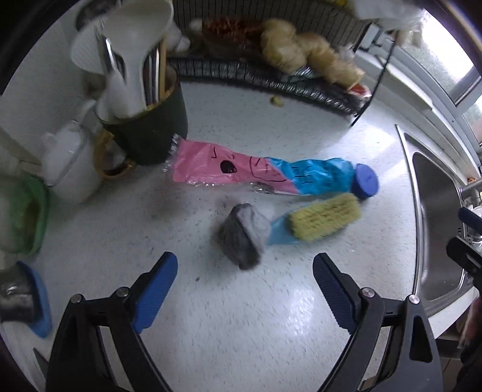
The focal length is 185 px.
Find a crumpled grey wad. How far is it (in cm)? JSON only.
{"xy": [244, 237], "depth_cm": 14.7}
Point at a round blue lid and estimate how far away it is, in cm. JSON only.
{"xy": [365, 185], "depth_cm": 19.5}
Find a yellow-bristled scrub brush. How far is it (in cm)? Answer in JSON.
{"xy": [320, 218], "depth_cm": 17.0}
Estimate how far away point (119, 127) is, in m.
0.118
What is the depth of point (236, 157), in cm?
16.5
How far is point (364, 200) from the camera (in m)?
0.206
